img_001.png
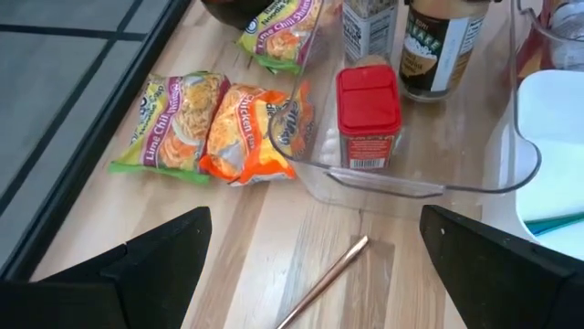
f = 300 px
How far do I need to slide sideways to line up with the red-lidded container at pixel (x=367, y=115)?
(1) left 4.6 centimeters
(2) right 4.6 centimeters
(2) right 4.6 centimeters
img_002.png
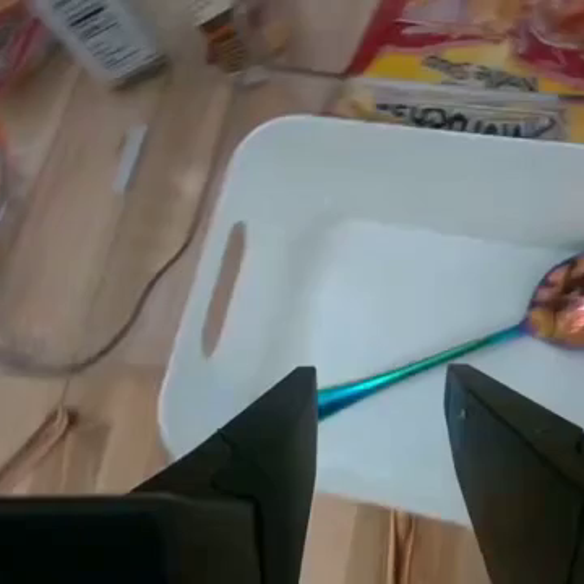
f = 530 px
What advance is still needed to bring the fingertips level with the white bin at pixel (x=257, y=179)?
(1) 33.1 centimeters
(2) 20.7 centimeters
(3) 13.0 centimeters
(3) 13.0 centimeters
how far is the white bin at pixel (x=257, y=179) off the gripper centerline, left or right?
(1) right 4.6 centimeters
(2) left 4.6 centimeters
(2) left 4.6 centimeters
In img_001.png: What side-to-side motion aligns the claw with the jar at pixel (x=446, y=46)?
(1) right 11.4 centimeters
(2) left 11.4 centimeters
(1) right 11.4 centimeters
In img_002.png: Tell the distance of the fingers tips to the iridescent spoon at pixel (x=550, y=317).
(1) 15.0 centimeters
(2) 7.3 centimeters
(1) 15.0 centimeters
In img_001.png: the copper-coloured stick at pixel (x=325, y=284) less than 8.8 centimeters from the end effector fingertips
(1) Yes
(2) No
(2) No
